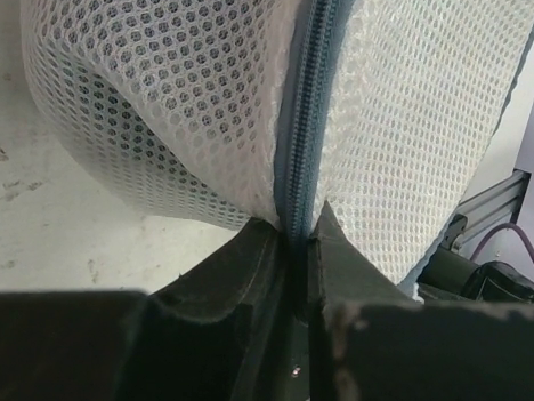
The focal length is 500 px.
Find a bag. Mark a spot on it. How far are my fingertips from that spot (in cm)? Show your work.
Where the fingertips would meet: at (299, 207), depth: about 14.9 cm
Bag: at (277, 18), depth: about 11.7 cm
Ahead = object depth - fingertip depth = 11.7 - 14.9 = -3.2 cm
Right of the fingertips: about -0.4 cm
Down from the fingertips: about -4.8 cm
Straight-line distance = sqrt(ahead^2 + right^2 + down^2) = sqrt((-3.2)^2 + (-0.4)^2 + (-4.8)^2) = 5.8 cm
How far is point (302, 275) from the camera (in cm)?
11.2
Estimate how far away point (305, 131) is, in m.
0.110
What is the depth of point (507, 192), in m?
0.696
